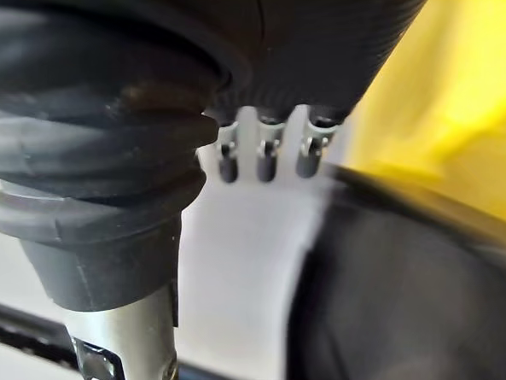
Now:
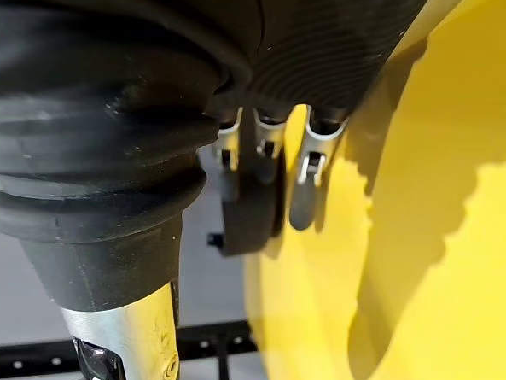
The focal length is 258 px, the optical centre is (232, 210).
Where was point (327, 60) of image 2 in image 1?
on the gripper
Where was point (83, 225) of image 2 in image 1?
on the gripper
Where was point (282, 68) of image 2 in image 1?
on the gripper
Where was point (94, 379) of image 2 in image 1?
on the gripper
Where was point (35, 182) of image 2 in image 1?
on the gripper
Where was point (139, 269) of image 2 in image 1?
on the gripper
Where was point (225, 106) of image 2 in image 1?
on the gripper
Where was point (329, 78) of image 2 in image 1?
on the gripper
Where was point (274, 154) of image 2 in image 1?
on the gripper
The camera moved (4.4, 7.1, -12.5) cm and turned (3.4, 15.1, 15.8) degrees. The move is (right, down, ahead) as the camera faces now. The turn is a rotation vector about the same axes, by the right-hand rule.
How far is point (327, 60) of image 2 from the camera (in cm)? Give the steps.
Match in image 1: it moves with the camera, so can't triangulate
Depth: about 8.0 cm
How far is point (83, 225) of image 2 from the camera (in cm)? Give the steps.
Match in image 1: it moves with the camera, so can't triangulate
Depth: about 5.6 cm
